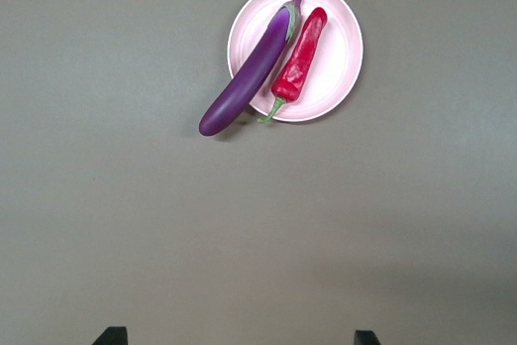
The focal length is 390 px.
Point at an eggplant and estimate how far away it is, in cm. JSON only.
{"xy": [241, 89], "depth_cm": 53.8}
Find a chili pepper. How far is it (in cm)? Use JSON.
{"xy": [287, 86], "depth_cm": 55.2}
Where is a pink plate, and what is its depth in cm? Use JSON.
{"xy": [336, 66], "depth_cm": 57.8}
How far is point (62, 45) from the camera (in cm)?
60.3
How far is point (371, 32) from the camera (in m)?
0.574
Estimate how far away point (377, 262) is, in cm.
63.0
